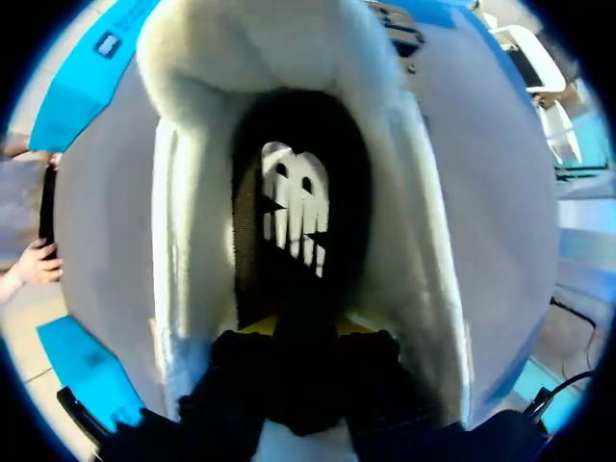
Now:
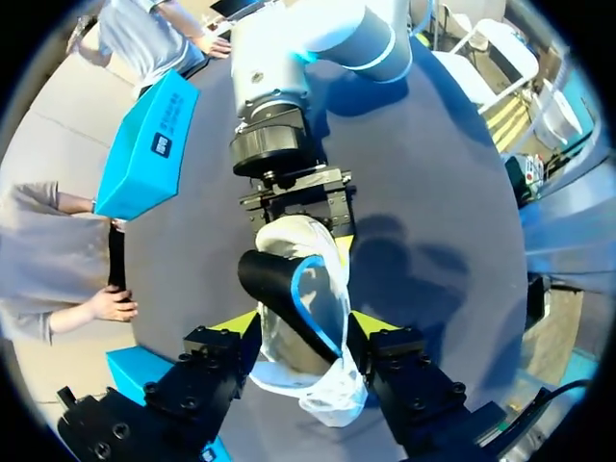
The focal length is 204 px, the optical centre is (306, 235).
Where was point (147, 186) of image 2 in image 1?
[75, 94]
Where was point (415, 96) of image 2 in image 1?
[464, 34]
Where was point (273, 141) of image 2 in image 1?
out of view
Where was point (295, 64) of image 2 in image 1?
out of view
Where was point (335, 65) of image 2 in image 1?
out of view
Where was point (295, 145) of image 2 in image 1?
out of view
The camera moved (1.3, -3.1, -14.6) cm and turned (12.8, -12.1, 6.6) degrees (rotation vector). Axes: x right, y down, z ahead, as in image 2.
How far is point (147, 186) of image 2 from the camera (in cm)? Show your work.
Match in image 1: (75, 94)
Lens distortion: too large to triangulate
Depth by eye ≈ 32.3 cm
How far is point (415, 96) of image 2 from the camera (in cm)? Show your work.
Match in image 1: (464, 34)
Lens distortion: too large to triangulate
Depth by eye ≈ 25.6 cm
